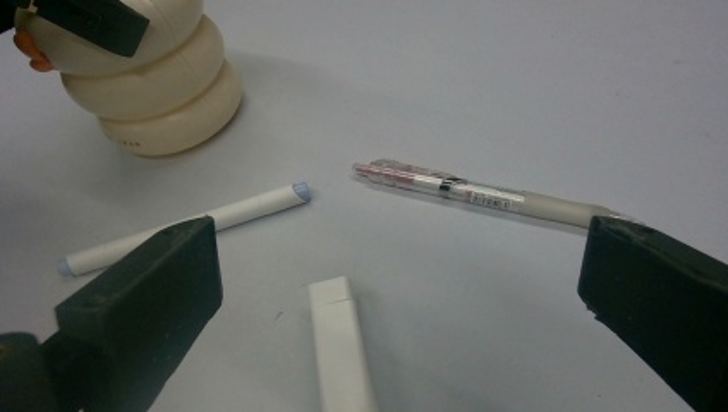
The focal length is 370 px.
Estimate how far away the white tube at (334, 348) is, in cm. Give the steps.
Physical size: about 1.7 cm
Edge pixels: (317, 353), (360, 343)
Apparent size = sqrt((360 - 317)^2 + (353 - 343)^2) = 44 px
Distance = focal length * physical size / apparent size = 370 * 1.7 / 44 = 14.3 cm
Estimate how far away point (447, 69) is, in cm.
27.4
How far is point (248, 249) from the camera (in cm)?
20.5
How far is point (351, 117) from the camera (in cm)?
25.8
